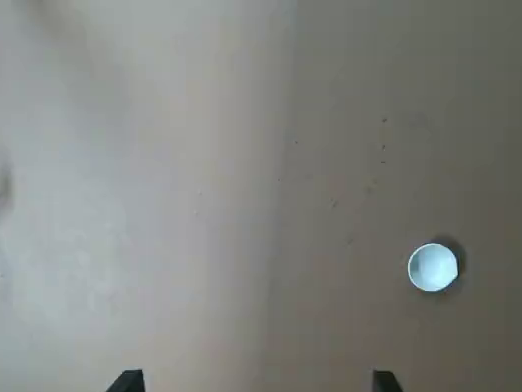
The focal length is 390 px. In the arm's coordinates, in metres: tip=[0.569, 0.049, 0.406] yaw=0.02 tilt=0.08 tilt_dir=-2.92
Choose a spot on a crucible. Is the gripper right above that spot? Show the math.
Crucible: pixel (432, 268)
Where the gripper would land: (300, 241)
Gap right in the image ~ 0.183 m
Gap up in the image ~ -0.037 m
Image right, in the arm's axes = (cos(yaw), sin(yaw)) = (cos(0.02), sin(0.02)) = (1.000, 0.020)
Image up, in the arm's axes = (-sin(yaw), cos(yaw)) = (-0.020, 1.000)
Move = gap right * image right + gap up * image up = 0.183 * (1.000, 0.020) + (-0.037) * (-0.020, 1.000) = (0.184, -0.033) m
Target = tip + move = (0.569, 0.049) + (0.184, -0.033) = (0.753, 0.016) m
Distance to move = sqrt(0.184**2 + (-0.033)**2) = 0.187 m
Lined up (within 0.02 m)? 0.187 >= 0.02, so no
